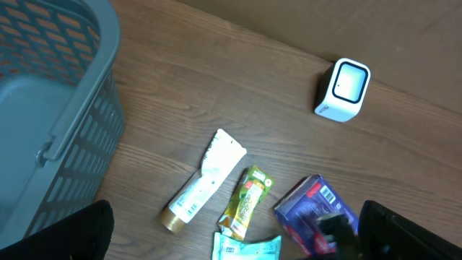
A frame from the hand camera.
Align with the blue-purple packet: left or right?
right
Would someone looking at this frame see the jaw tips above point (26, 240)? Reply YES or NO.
YES
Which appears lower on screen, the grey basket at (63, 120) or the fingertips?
the fingertips
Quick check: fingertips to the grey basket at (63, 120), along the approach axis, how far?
10.9 centimetres
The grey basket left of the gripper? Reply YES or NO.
YES
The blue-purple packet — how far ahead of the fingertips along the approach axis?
27.6 centimetres
